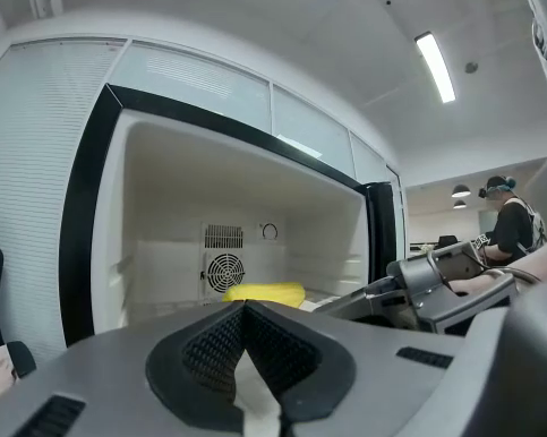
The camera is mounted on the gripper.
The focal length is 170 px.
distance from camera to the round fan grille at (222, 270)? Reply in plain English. In camera coordinates, the round fan grille at (222, 270) has a depth of 31.3 cm.
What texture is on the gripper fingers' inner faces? A fine raised grid texture
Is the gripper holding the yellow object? No, the yellow object lies beyond the gripper's fingers.
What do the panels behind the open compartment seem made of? Glass, with light frames
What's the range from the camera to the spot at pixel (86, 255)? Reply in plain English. The spot at pixel (86, 255) has a depth from the camera of 6.1 cm.
